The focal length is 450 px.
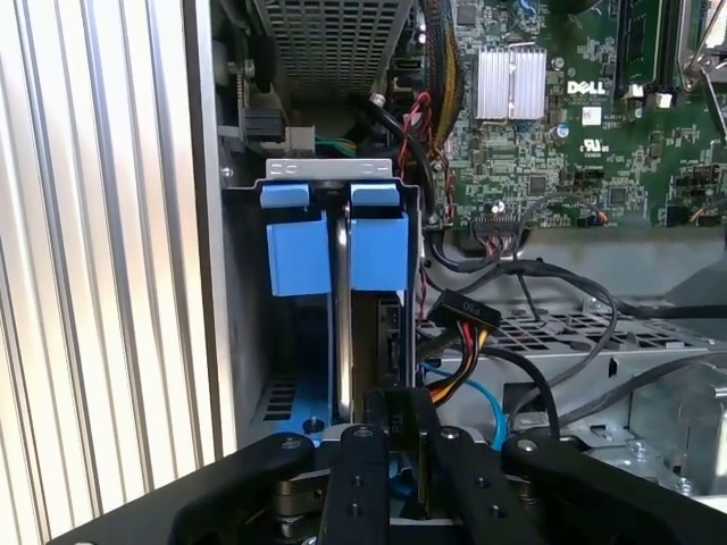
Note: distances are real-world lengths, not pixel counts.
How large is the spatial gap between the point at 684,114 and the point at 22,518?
56.0cm

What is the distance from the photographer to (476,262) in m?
0.303

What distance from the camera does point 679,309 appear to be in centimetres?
26.9

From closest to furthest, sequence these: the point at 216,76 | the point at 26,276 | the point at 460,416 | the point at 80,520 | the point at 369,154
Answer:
the point at 216,76
the point at 460,416
the point at 369,154
the point at 26,276
the point at 80,520

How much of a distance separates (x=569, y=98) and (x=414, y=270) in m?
0.208

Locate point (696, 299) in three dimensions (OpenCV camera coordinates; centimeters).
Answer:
(19.9, 1.3, 26.6)

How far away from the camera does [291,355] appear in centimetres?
29.8

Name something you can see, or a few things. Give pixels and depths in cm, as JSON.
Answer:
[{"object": "disk", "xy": [378, 251], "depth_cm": 16.3}, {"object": "motherboard", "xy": [569, 159], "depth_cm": 30.2}]

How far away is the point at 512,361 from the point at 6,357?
1.119 ft

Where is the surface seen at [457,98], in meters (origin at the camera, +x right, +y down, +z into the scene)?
(0.047, -0.092, 0.228)

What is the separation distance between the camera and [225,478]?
0.095 m

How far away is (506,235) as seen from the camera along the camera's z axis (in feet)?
0.989

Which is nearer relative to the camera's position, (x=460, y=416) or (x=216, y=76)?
(x=216, y=76)

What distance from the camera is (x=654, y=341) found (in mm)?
255

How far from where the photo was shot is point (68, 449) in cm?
32.9

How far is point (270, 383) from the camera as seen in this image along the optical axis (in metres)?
0.255

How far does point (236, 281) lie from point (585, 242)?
0.263 m
